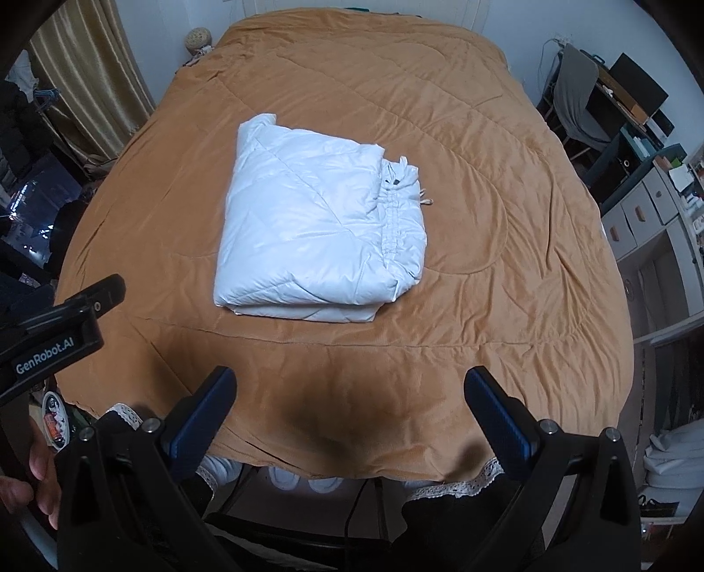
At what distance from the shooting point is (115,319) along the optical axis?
0.311m
